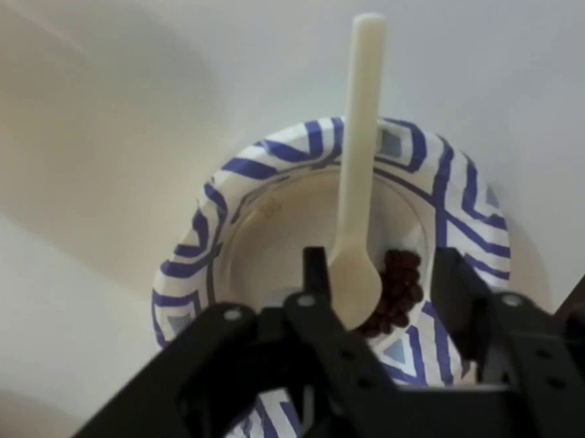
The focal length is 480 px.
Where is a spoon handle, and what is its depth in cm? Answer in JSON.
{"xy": [362, 104], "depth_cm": 15.6}
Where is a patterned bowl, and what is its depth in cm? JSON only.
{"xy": [265, 213], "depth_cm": 21.3}
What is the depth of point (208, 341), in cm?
10.7
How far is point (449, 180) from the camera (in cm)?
19.1
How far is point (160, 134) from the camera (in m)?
0.192
